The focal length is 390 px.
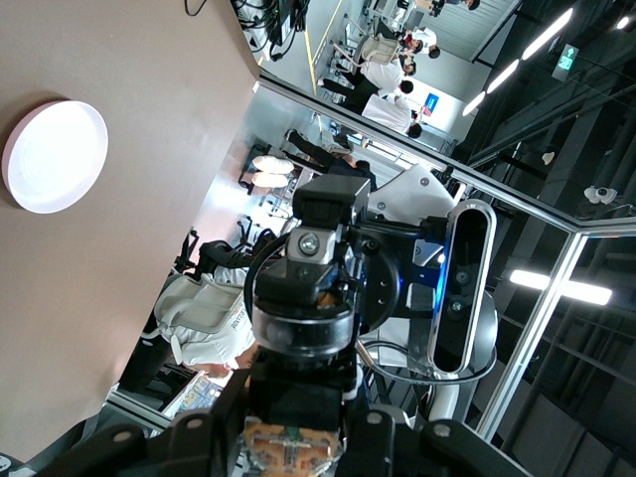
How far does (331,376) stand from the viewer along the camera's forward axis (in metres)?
0.14

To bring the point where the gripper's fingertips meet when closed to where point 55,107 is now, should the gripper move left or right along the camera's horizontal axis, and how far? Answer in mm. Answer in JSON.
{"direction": "left", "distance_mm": 373}

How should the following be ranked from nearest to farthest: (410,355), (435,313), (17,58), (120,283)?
(435,313)
(410,355)
(17,58)
(120,283)

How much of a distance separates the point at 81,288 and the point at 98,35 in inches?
20.78

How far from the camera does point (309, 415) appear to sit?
5.10 inches

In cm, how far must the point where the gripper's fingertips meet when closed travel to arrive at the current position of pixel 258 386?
3.5

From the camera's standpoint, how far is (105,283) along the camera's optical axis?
93.3 cm

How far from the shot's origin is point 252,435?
0.13 metres

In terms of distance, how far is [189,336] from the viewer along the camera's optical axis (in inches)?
82.38

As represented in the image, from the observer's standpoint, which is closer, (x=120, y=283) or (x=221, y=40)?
(x=221, y=40)

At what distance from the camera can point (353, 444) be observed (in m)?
0.10

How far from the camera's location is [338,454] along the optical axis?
0.13 meters

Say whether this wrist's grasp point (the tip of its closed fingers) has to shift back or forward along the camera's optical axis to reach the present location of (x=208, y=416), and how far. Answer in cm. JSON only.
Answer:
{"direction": "back", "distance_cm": 4.5}

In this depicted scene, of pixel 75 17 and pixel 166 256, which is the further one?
pixel 166 256

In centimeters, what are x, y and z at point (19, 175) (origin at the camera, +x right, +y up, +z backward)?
(-43.2, 9.7, -54.7)

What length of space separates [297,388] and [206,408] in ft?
0.10

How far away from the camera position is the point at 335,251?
5.99 inches

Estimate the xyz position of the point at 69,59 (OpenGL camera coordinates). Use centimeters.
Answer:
(-36.2, 26.4, -54.8)

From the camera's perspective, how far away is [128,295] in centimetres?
108.3

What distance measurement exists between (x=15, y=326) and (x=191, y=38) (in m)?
0.66

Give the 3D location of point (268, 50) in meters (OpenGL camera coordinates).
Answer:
(-0.162, 0.596, -1.185)

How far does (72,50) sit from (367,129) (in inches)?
32.72

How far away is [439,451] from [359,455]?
23mm

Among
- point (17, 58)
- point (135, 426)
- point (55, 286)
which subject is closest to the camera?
point (135, 426)

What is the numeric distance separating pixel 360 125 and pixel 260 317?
1155 mm

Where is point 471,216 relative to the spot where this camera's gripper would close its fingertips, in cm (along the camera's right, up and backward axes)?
(9.4, 7.7, -5.1)
